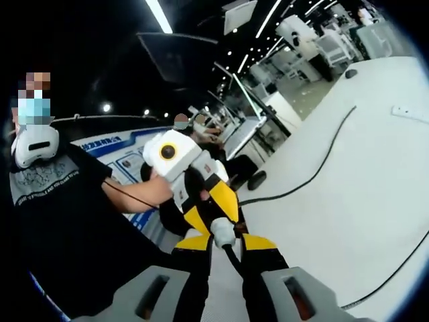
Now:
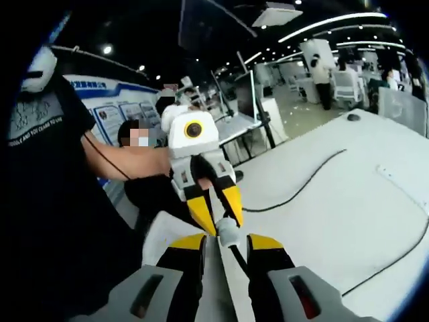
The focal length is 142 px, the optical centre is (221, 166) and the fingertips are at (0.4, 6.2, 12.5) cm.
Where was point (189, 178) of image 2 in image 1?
[184, 193]
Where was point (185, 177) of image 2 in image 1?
[181, 194]
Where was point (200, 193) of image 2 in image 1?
[193, 204]
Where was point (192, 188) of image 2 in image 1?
[186, 202]
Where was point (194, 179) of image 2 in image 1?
[188, 193]
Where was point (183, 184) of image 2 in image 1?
[180, 201]
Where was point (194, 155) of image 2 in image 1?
[185, 170]
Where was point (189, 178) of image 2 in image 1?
[184, 193]
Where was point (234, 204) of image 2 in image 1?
[223, 203]
